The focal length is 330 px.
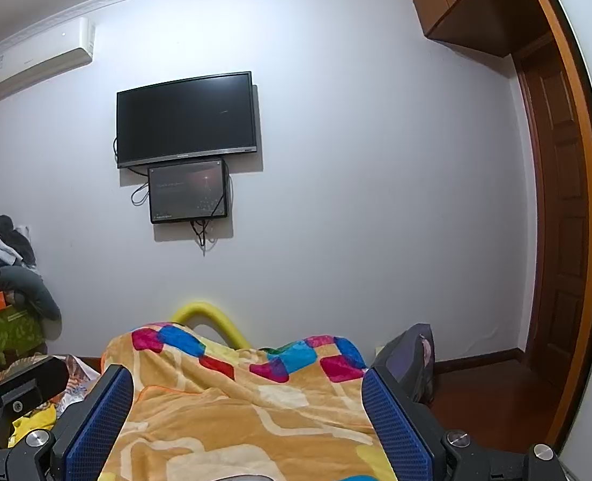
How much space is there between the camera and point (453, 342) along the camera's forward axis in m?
1.765

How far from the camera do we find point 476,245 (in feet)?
5.692

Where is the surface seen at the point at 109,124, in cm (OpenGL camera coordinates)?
(-98.3, 67.2, -153.1)

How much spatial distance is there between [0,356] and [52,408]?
94.4cm

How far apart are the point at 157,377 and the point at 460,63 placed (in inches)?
87.66

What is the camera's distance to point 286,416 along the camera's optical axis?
544mm

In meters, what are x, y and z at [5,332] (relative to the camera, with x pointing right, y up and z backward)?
(-1.475, -0.428, -1.160)

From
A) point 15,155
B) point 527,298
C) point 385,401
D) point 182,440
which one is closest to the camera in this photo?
point 385,401

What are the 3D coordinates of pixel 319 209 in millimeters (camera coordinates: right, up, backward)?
(117, 155, -1647)

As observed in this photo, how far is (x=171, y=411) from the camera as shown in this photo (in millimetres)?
551

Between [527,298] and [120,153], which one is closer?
[120,153]

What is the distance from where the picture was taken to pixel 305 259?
165.5 centimetres

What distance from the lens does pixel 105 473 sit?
312 mm

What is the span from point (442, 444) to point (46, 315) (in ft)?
6.721

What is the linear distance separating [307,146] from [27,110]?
5.753 ft

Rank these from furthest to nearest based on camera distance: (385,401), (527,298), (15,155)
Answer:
(527,298) > (15,155) > (385,401)

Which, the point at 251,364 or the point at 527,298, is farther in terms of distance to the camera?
the point at 527,298

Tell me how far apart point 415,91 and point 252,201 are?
1.111m

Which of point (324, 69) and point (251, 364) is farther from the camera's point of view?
point (324, 69)

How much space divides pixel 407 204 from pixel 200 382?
4.494 feet

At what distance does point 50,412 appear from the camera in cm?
59.6

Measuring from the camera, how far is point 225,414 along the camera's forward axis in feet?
1.689

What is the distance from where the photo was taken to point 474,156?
5.593 ft
